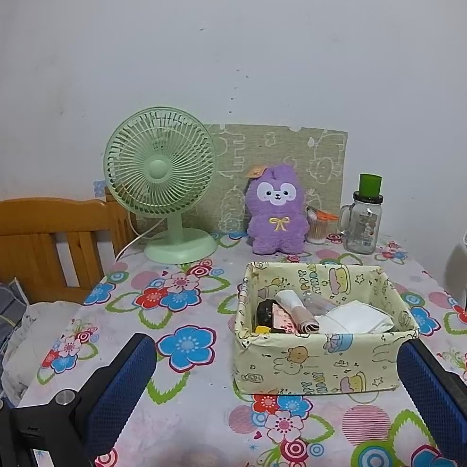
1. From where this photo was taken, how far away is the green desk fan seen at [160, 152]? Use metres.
0.459 metres
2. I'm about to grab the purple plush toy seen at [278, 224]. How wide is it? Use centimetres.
12.5 centimetres
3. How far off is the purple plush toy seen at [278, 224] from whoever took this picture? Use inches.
25.0 inches
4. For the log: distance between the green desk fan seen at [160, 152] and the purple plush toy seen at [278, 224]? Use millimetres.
295 millimetres
